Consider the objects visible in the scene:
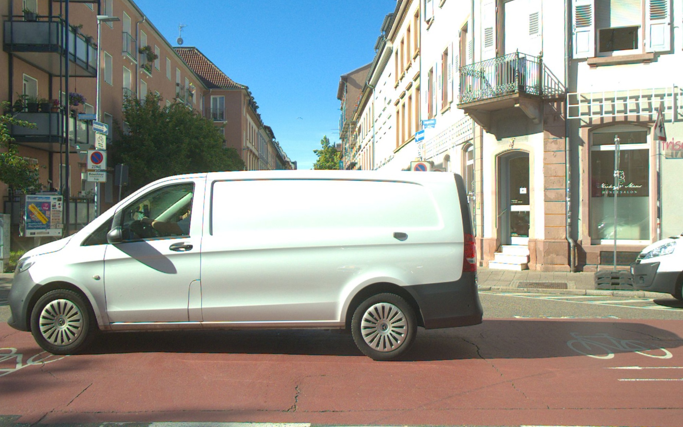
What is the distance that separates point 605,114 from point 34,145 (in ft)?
61.9

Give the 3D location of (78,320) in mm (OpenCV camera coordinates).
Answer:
(-2757, 1064, 6195)

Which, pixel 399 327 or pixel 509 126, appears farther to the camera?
pixel 509 126

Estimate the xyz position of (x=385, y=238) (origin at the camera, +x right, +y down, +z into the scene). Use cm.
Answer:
(44, 24, 593)

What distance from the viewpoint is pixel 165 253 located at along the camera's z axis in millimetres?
6139

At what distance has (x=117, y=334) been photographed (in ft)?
20.2

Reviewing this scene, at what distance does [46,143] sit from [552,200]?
51.7 ft

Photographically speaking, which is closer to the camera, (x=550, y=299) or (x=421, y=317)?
(x=421, y=317)

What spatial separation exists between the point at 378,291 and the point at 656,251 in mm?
6273

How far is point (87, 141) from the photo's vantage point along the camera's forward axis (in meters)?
21.6

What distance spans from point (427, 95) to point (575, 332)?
1866 cm

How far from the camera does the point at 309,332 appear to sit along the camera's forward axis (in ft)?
19.4

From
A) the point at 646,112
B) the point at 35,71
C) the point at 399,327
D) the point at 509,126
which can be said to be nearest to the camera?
the point at 399,327

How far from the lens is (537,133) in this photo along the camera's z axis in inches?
594

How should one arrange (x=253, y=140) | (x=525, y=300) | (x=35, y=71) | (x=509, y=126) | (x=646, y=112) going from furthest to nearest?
1. (x=253, y=140)
2. (x=35, y=71)
3. (x=509, y=126)
4. (x=646, y=112)
5. (x=525, y=300)

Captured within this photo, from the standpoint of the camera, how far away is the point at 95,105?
27.2 m

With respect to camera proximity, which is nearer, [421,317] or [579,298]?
[421,317]

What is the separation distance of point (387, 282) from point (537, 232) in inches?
407

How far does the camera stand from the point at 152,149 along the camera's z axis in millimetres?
26912

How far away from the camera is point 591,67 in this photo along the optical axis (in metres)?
14.6

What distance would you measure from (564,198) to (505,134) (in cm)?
238

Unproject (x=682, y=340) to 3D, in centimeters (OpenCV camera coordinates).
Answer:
(390, 138, 671)

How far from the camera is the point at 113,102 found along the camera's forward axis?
97.1ft
